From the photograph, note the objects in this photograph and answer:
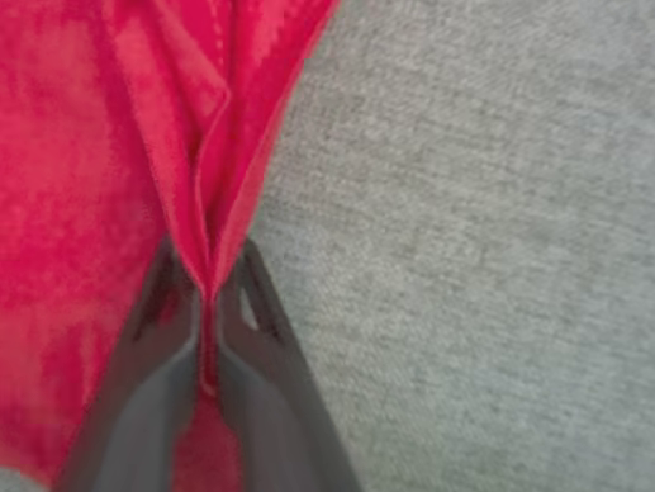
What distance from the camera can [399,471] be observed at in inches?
4.25

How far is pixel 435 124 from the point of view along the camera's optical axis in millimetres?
104

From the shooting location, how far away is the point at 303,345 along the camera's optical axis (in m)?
0.10

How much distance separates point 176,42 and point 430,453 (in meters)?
0.08

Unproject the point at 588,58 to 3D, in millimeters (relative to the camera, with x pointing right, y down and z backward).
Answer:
(40, -30, -107)

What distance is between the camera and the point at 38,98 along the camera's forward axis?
9.5 centimetres

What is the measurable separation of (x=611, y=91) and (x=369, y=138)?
0.126ft

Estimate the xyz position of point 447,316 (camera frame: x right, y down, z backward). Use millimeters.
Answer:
(18, 11, -107)

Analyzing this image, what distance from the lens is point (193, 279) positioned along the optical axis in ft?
0.29

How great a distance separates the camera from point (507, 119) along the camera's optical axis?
0.348ft

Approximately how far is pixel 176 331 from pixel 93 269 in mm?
27

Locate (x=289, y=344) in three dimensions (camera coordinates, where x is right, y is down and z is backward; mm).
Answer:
(-5, 12, -80)

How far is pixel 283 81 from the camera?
0.313 ft

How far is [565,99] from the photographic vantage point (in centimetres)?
10.7

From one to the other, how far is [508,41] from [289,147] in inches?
1.52

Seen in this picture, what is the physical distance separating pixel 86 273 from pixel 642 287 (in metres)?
0.09

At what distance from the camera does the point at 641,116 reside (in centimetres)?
10.9

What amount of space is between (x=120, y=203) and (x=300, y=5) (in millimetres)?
42
